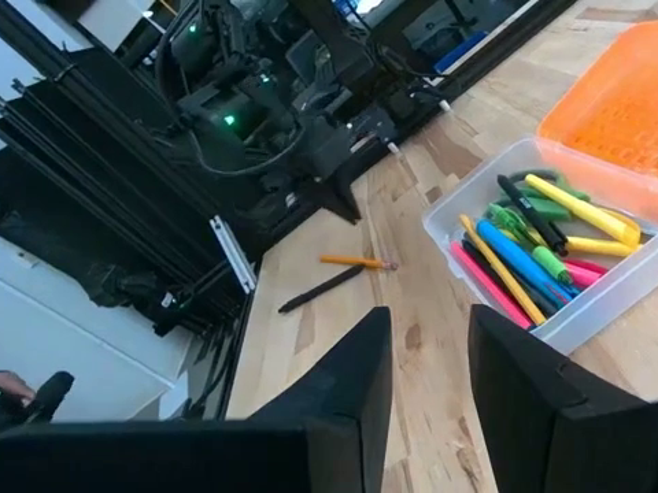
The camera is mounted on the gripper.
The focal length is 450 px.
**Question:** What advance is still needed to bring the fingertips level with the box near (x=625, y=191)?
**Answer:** 20.4 cm.

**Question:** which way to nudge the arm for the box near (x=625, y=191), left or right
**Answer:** Right.

